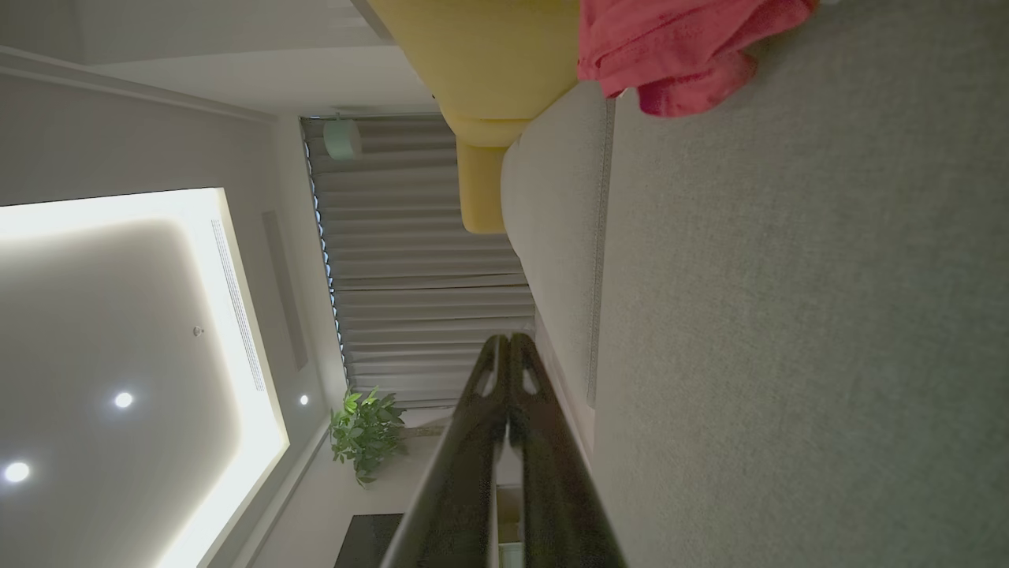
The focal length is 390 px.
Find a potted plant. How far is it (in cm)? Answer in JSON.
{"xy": [366, 435], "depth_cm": 333.4}
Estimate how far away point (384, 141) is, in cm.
333.4
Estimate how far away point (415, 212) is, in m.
3.55
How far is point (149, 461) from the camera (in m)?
1.97
